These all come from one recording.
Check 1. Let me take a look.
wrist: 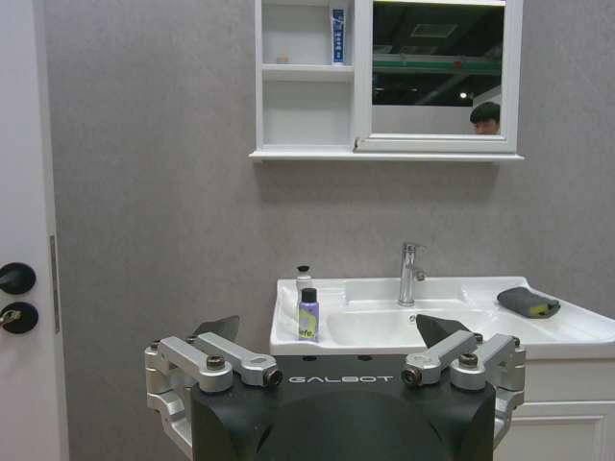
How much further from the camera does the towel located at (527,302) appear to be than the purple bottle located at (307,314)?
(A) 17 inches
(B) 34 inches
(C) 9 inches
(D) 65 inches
(C) 9 inches

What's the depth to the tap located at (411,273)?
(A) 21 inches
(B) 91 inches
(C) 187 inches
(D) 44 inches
(D) 44 inches

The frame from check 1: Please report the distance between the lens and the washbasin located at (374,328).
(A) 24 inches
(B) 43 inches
(B) 43 inches

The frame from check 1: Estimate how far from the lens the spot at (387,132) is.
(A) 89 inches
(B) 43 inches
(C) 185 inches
(B) 43 inches

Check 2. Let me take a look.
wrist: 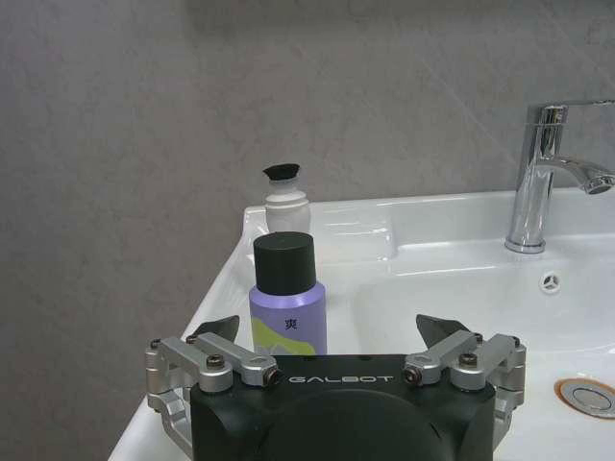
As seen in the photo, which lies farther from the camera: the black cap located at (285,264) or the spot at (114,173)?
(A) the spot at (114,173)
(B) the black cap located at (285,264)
(A) the spot at (114,173)

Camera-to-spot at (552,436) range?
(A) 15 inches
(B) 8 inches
(A) 15 inches

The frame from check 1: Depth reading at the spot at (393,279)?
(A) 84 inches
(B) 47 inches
(B) 47 inches

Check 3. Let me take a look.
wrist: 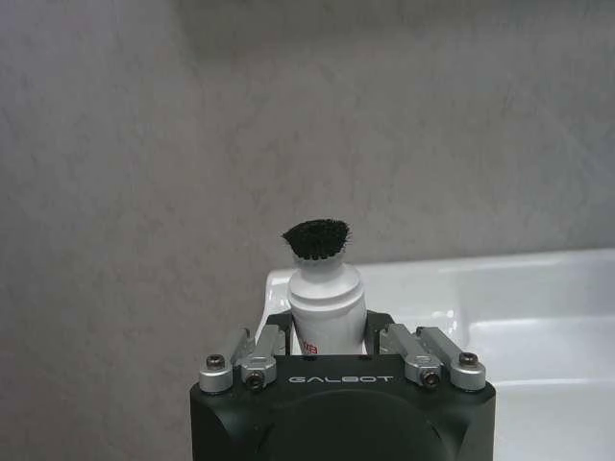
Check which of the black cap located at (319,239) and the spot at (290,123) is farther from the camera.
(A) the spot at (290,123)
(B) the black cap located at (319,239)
(A) the spot at (290,123)

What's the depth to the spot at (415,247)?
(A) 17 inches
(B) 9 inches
(A) 17 inches

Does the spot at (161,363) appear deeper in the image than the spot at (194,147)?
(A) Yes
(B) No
(A) Yes

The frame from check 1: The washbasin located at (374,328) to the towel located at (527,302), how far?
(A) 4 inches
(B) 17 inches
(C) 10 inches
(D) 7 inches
(B) 17 inches

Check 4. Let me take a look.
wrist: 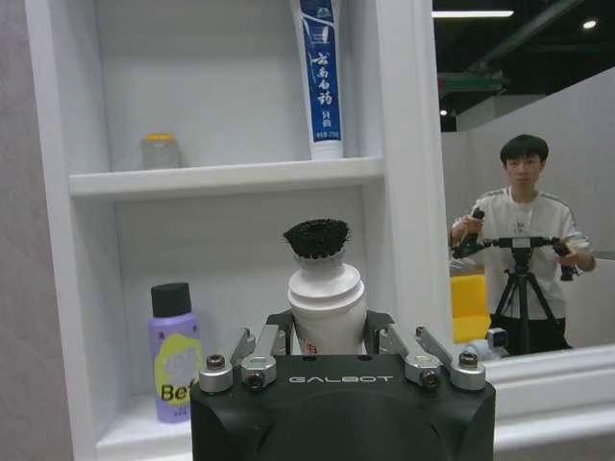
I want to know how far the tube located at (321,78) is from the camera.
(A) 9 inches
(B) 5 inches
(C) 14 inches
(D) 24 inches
(C) 14 inches

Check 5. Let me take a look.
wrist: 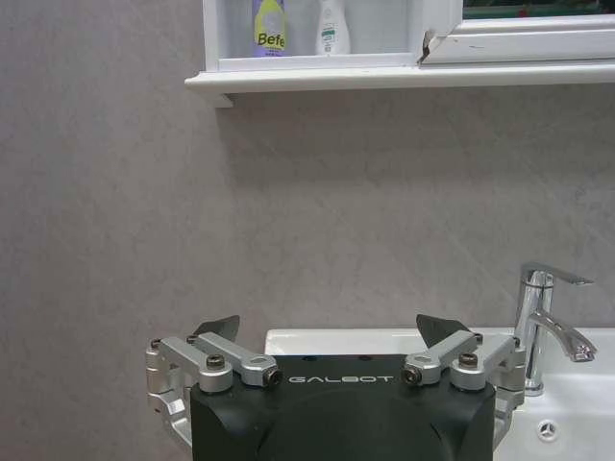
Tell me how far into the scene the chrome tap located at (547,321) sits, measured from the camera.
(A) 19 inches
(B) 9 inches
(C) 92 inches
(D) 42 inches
(A) 19 inches

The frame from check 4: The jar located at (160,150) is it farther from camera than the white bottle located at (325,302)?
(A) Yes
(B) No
(A) Yes

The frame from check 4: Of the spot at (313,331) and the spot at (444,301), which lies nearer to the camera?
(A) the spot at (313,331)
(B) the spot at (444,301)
(A) the spot at (313,331)

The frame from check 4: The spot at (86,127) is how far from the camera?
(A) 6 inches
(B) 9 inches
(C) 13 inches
(C) 13 inches

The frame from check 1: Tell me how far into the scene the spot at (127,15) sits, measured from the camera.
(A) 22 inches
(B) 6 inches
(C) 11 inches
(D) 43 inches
(D) 43 inches

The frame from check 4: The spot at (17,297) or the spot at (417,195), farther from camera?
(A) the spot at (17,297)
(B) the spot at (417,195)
(A) the spot at (17,297)

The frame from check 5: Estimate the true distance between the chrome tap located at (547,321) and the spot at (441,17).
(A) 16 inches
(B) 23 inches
(A) 16 inches

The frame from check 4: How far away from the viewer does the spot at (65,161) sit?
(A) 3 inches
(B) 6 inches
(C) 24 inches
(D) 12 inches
(D) 12 inches

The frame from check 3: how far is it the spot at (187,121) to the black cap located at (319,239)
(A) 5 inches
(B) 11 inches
(B) 11 inches

